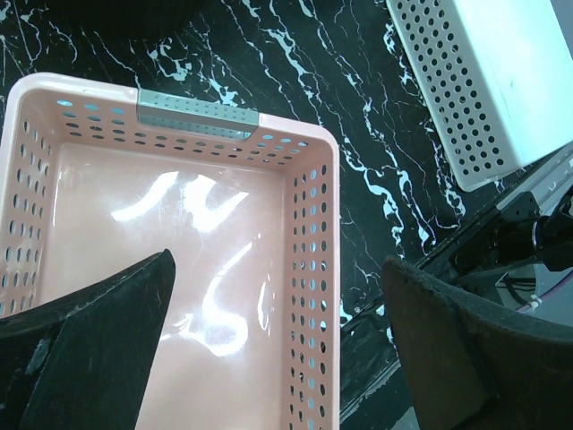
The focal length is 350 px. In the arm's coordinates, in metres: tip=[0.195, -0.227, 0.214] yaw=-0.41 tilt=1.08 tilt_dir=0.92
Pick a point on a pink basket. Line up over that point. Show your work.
Pink basket: pixel (108, 187)
Going straight down, the gripper lands at: (199, 267)
Offset right in the image ≈ -0.075 m
Offset up in the image ≈ 0.062 m
Image right, in the arm's axes = (cos(yaw), sin(yaw)) = (cos(-0.41), sin(-0.41)) = (0.917, -0.399)
Image up, in the arm's axes = (-sin(yaw), cos(yaw)) = (0.399, 0.917)
Move = offset right × image right + offset up × image up = -0.075 × (0.917, -0.399) + 0.062 × (0.399, 0.917) = (-0.044, 0.087) m
Goal = tip + move = (0.195, -0.227) + (-0.044, 0.087) = (0.151, -0.140) m
Distance to move = √((-0.044)² + 0.087²) = 0.097 m
Lined up already (within 0.02 m)? 0.097 ≥ 0.02, so no
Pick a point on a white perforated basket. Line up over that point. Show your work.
White perforated basket: pixel (494, 75)
Going straight down, the gripper lands at: (199, 267)
Offset right in the image ≈ 0.320 m
Offset up in the image ≈ 0.225 m
Image right, in the arm's axes = (cos(yaw), sin(yaw)) = (cos(-0.41), sin(-0.41)) = (0.917, -0.399)
Image up, in the arm's axes = (-sin(yaw), cos(yaw)) = (0.399, 0.917)
Move = offset right × image right + offset up × image up = 0.320 × (0.917, -0.399) + 0.225 × (0.399, 0.917) = (0.383, 0.079) m
Goal = tip + move = (0.195, -0.227) + (0.383, 0.079) = (0.578, -0.148) m
Distance to move = √(0.383² + 0.079²) = 0.391 m
Lined up already (within 0.02 m)? 0.391 ≥ 0.02, so no
